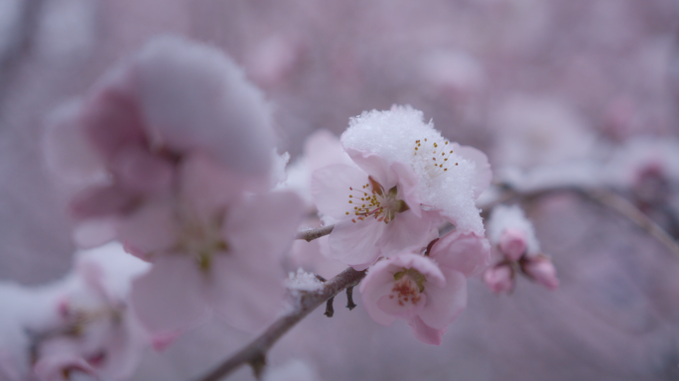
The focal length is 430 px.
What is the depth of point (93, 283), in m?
0.14
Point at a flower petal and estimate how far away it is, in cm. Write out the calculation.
Position in the image: (245, 289)
Edges: (213, 257), (274, 317)
Size in pixels = √((274 - 213)² + (317 - 257)²) = 86 px
Real size ≈ 1.5 cm
Depth = focal length × real size / size in pixels = 430 × 1.5 / 86 = 7.5 cm
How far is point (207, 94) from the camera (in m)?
0.07
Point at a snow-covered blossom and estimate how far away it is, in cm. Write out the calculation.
Position in the image: (181, 183)
Edges: (127, 60), (242, 325)
Size in pixels = √((242 - 127)² + (325 - 60)²) = 289 px
Real size ≈ 4.8 cm
Depth = focal length × real size / size in pixels = 430 × 4.8 / 289 = 7.1 cm
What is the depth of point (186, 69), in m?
0.07
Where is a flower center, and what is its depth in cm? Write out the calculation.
Position in the image: (375, 202)
Edges: (348, 199), (409, 207)
Size in pixels = √((409 - 348)² + (207 - 199)²) = 62 px
Real size ≈ 1.5 cm
Depth = focal length × real size / size in pixels = 430 × 1.5 / 62 = 10.4 cm
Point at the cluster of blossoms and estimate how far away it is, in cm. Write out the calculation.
Position in the image: (406, 217)
Edges: (380, 112), (436, 342)
Size in pixels = √((436 - 380)² + (342 - 112)²) = 237 px
Real size ≈ 5.3 cm
Depth = focal length × real size / size in pixels = 430 × 5.3 / 237 = 9.6 cm
